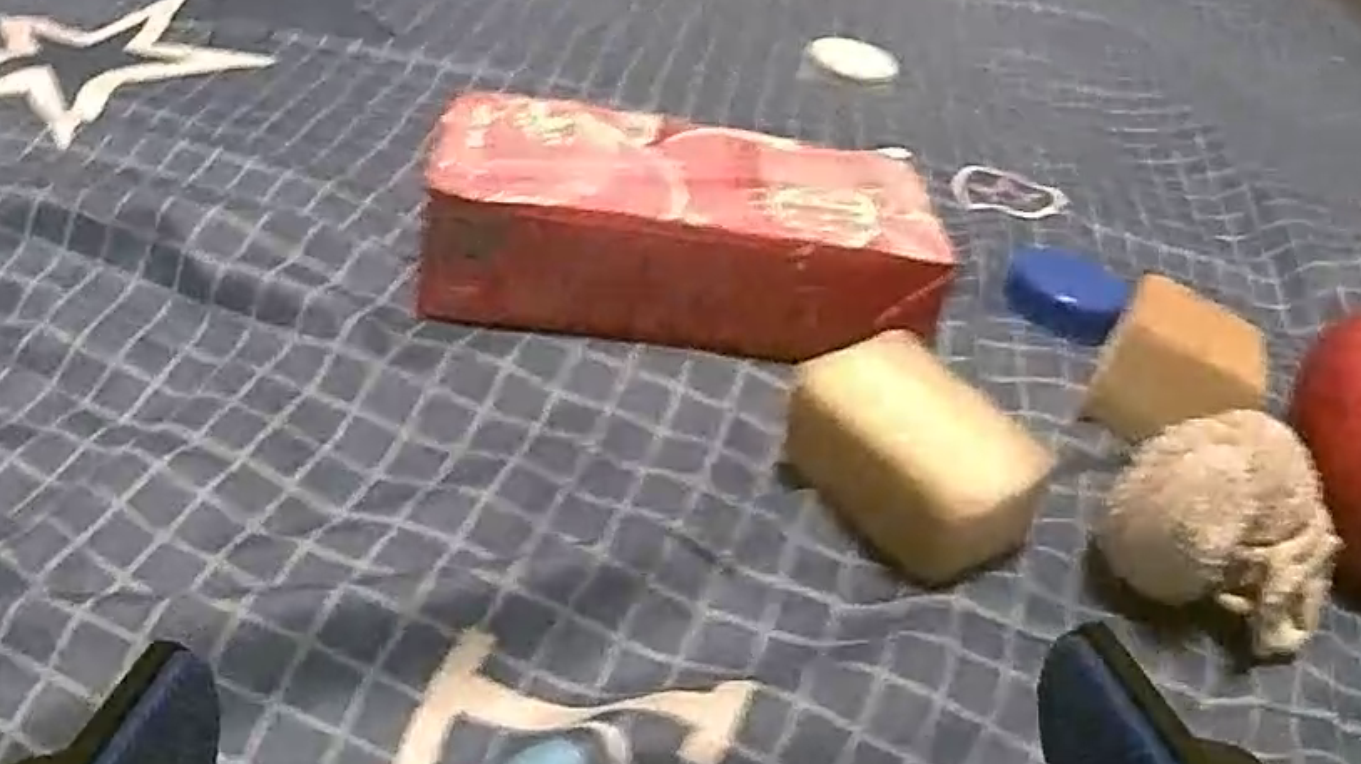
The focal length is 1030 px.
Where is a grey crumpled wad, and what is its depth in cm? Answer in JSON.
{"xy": [1226, 514], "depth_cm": 18.9}
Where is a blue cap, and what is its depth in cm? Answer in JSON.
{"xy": [1067, 291], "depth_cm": 28.4}
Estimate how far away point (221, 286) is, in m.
0.250
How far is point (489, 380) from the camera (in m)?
0.241
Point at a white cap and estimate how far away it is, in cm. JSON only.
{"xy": [853, 62], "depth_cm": 41.6}
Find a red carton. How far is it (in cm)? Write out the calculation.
Pixel: (674, 229)
Edges: (424, 201), (957, 262)
Size in pixels = √((957 - 424)² + (262 - 201)²) = 536 px
True size ≈ 13.3 cm
Depth = focal length · true size / size in pixels = 1030 · 13.3 / 536 = 25.6 cm
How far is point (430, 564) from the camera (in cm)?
19.7
